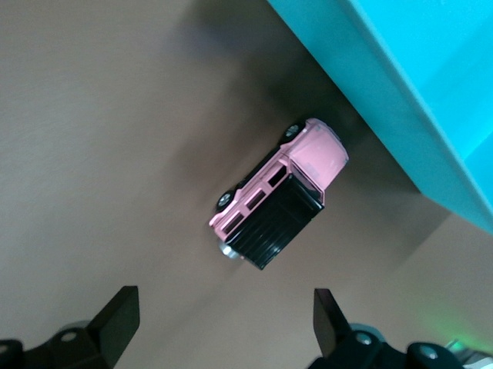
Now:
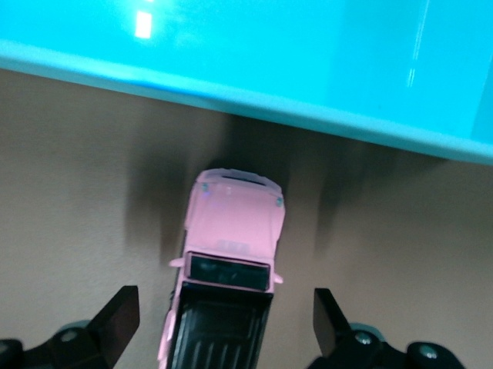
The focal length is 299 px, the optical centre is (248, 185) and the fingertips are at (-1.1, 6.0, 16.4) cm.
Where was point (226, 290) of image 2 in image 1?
[303, 192]
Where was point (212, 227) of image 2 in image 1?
[309, 153]
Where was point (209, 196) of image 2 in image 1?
[317, 135]
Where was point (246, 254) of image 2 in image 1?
[314, 179]
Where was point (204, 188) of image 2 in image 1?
[317, 129]
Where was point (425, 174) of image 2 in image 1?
[398, 193]
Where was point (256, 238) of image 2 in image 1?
[324, 173]
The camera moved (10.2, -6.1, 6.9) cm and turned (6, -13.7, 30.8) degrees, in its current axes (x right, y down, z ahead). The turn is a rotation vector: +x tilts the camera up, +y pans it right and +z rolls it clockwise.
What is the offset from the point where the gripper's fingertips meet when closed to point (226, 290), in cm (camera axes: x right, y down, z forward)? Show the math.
Same point in image 1: (303, 192)
Lens distortion: small
Without the rotation = (303, 192) rotated by (-6, 13.7, -30.8) degrees = (383, 172)
Parallax in x = 383 - 226 = 157 px
Pixels from centre = 383 - 248 = 135 px
Depth = (focal length * move right - pixels from centre * move ahead) / parallax = (299 * 10.2 - 135 * 6.9) / 157 = (3049.8 - 931.5) / 157 = 2118.3 / 157 = 13.5 cm
Right of the camera = (x - centre x) * depth / focal length = (226 - 248) * 13.5 / 299 = -1.0 cm
Down from the camera = (y - centre y) * depth / focal length = (290 - 185) * 13.5 / 299 = 4.7 cm
Offset = (right, down, depth) - fingertips = (-1.0, 4.7, 13.5) - (-1.1, 6.0, 16.4) = (0.1, -1.3, -2.9) cm
Between the fingers? maybe
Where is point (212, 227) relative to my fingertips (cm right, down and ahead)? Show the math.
Same point in image 1: (309, 153)
Lens distortion: small
Without the rotation = (309, 153) rotated by (-6, 13.7, -30.8) degrees = (365, 134)
Parallax in x = 365 - 212 = 153 px
Pixels from centre = 365 - 248 = 117 px
Depth = (focal length * move right - pixels from centre * move ahead) / parallax = (299 * 10.2 - 117 * 6.9) / 153 = (3049.8 - 807.3) / 153 = 2242.5 / 153 = 14.7 cm
Right of the camera = (x - centre x) * depth / focal length = (212 - 248) * 14.7 / 299 = -1.8 cm
Down from the camera = (y - centre y) * depth / focal length = (227 - 185) * 14.7 / 299 = 2.1 cm
Offset = (right, down, depth) - fingertips = (-1.8, 2.1, 14.7) - (-1.1, 6.0, 16.4) = (-0.7, -3.9, -1.7) cm
Between the fingers? no
